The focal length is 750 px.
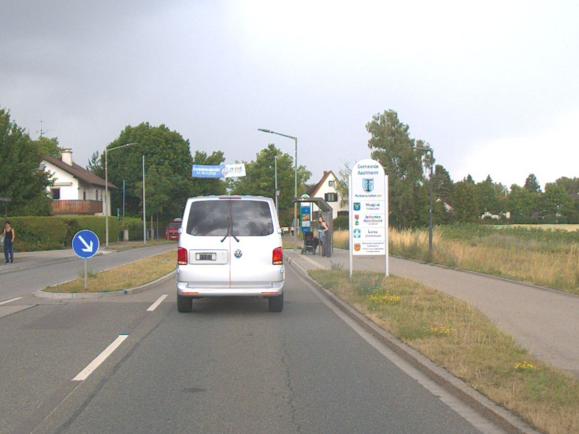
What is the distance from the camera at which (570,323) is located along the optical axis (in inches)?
437

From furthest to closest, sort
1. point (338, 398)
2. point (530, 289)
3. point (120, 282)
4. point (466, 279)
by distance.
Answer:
point (466, 279), point (120, 282), point (530, 289), point (338, 398)

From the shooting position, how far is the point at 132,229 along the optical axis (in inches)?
2892

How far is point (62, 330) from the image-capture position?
417 inches

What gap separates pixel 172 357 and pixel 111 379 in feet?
4.42

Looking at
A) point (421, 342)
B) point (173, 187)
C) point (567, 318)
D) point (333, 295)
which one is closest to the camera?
point (421, 342)

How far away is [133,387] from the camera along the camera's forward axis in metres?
6.98

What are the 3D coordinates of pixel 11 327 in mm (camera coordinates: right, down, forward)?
(-4126, 1557, 10904)

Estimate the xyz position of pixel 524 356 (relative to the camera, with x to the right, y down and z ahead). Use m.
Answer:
(2.45, 1.39, 7.95)

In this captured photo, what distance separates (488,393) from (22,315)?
8538mm

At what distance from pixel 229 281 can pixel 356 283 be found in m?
4.67

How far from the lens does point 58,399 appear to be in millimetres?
6428

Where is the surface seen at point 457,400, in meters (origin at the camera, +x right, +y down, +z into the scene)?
(1.46, 1.52, 6.57)

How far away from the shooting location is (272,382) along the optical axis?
729 cm

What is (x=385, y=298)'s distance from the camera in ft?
42.5

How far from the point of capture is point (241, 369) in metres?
7.87

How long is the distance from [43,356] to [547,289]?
11642 mm

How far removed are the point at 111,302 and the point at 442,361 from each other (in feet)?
27.1

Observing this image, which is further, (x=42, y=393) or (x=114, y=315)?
(x=114, y=315)

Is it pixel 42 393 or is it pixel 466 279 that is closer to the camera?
pixel 42 393

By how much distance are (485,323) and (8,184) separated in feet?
84.7

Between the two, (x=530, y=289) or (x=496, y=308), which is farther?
(x=530, y=289)

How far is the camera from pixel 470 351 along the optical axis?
821cm
